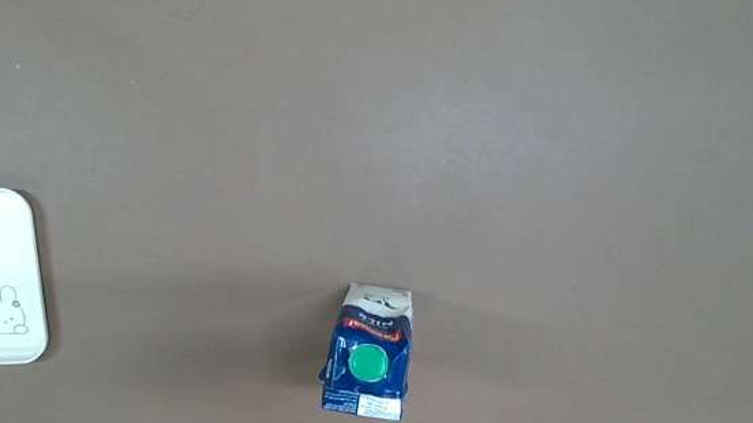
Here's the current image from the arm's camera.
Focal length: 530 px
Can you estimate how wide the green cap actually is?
3.4 cm, roughly.
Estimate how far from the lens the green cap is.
Close to 45.3 cm.
